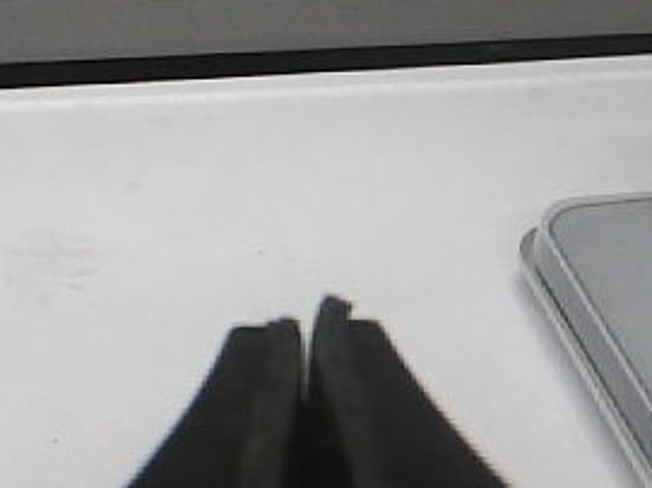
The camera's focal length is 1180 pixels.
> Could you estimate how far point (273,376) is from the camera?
11 centimetres.
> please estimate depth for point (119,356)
44 centimetres.
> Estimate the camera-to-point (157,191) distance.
52 centimetres.
